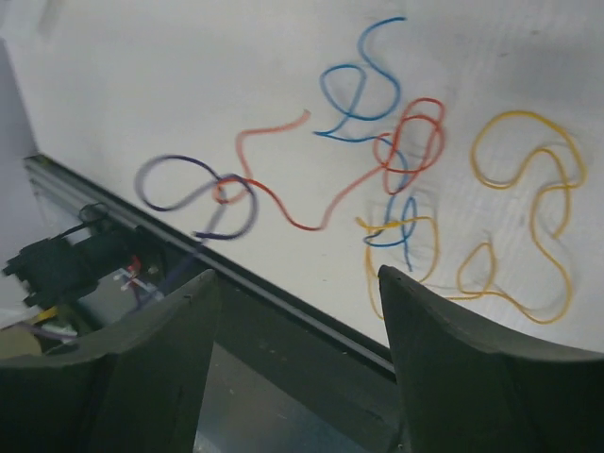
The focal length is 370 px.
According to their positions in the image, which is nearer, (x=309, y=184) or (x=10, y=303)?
(x=309, y=184)

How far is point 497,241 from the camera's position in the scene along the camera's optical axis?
0.814 feet

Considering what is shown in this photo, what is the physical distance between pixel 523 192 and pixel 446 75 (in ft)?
0.282

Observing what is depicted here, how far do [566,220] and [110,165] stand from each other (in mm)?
526

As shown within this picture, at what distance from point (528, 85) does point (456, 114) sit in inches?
1.60

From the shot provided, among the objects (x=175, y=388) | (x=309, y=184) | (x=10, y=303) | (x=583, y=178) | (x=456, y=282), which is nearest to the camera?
(x=175, y=388)

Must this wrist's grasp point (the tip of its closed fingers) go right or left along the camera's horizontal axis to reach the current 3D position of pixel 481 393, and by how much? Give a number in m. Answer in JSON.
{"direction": "right", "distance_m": 0.035}

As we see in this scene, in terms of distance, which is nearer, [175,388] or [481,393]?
[481,393]

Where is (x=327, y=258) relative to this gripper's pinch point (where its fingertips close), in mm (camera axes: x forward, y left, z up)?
(196, -25, -7)

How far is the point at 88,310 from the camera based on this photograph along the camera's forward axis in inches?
32.91

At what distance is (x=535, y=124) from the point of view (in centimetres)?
20.9

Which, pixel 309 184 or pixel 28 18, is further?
pixel 28 18

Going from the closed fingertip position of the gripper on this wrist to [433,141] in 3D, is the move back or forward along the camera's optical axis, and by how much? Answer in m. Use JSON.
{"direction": "forward", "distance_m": 0.096}

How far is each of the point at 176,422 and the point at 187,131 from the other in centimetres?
34.0

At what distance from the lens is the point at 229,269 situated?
45.1 centimetres

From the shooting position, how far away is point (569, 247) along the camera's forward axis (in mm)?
224

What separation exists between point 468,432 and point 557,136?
195 mm

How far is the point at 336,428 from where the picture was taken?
44.7 cm

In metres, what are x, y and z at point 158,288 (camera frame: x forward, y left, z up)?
(0.572, 0.226, -0.088)

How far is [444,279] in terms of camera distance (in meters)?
0.284

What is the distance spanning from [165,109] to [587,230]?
385 mm

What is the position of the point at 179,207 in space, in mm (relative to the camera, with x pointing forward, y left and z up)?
(454, 152, 30)

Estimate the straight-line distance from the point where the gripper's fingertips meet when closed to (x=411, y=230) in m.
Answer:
0.159

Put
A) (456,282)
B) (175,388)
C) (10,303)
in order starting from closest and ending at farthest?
1. (175,388)
2. (456,282)
3. (10,303)

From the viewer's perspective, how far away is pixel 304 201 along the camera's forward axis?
1.092 ft

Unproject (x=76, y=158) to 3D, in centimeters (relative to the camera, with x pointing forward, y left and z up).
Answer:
(56.7, 35.1, 11.4)

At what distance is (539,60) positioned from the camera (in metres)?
0.196
